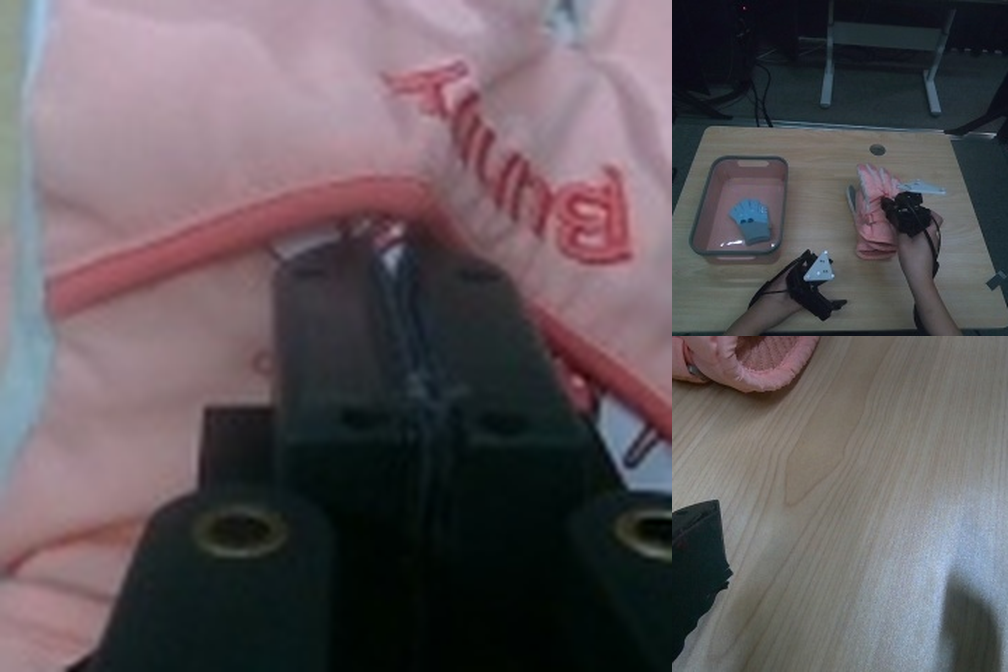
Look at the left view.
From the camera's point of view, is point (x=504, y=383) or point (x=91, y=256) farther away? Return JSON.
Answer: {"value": "point (x=91, y=256)"}
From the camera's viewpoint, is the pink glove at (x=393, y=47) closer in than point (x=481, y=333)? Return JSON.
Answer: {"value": false}
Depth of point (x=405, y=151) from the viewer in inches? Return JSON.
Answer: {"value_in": 4.7}
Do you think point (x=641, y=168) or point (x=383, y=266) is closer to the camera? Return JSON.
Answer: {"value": "point (x=383, y=266)"}
